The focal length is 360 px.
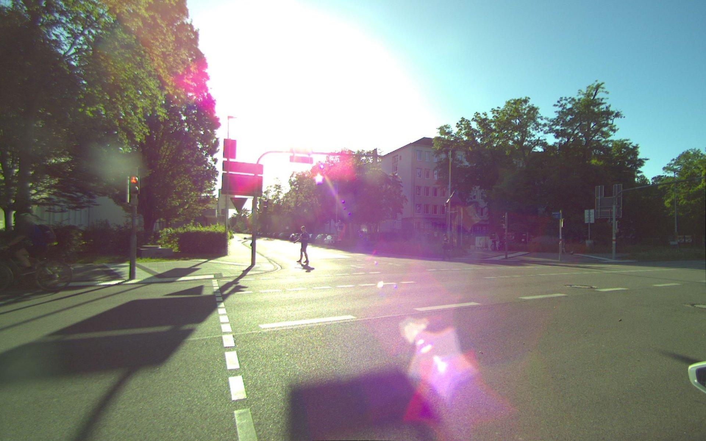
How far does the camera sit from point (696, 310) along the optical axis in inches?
266

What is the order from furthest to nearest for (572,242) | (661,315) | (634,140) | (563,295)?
(634,140)
(572,242)
(563,295)
(661,315)

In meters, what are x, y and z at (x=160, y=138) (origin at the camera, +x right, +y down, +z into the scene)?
(-13.43, -5.61, 24.94)

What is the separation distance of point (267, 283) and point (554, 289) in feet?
23.7

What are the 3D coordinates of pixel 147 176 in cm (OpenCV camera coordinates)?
(-1273, -274, 2217)

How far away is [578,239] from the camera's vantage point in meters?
40.7

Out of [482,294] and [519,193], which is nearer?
[482,294]

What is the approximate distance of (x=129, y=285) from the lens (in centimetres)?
913

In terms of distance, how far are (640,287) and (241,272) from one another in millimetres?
11970

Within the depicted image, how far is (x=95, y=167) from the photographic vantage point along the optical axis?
17793mm

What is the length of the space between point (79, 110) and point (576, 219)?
41.9 meters

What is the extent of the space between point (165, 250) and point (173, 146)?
12.4 m

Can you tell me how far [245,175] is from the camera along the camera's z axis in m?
17.5

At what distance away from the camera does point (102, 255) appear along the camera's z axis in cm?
1569

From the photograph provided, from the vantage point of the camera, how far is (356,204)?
160ft

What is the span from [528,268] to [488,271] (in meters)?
2.43

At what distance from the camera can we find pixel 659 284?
32.6ft

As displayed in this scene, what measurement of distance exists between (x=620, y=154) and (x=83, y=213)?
75548mm

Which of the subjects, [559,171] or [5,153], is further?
[559,171]

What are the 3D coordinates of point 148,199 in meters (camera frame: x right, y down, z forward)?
(-14.38, -1.55, 25.07)

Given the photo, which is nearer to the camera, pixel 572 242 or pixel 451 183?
pixel 572 242

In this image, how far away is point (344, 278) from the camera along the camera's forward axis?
1069cm

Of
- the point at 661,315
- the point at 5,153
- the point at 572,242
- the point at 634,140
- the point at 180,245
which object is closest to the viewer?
the point at 661,315
